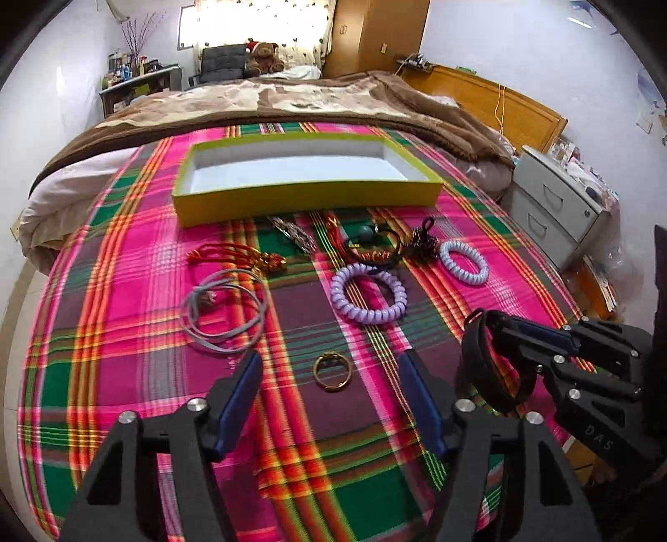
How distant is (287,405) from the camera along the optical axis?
121 millimetres

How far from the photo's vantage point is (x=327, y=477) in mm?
99

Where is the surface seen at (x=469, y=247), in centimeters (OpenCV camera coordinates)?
(13.8, -3.9, 22.4)

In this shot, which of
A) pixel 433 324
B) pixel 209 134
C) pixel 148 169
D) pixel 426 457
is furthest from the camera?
pixel 209 134

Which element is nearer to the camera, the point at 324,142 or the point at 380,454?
the point at 380,454

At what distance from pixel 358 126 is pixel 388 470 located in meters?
0.545

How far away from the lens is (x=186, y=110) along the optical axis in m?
0.665

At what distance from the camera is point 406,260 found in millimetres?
209

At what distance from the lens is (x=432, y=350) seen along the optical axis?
15.5 centimetres

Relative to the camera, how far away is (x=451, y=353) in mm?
154

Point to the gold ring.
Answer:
(332, 372)

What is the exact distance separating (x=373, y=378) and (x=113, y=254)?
0.232 m

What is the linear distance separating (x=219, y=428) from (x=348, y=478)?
0.074 meters

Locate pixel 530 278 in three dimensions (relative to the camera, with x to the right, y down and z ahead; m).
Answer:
(0.225, -0.010, 0.224)

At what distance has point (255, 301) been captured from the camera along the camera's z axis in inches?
6.14

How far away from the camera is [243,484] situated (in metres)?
0.090

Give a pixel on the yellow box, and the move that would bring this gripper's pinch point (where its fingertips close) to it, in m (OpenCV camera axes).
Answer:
(306, 195), offset (-0.020, -0.115, 0.084)

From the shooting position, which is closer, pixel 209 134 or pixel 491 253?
pixel 491 253
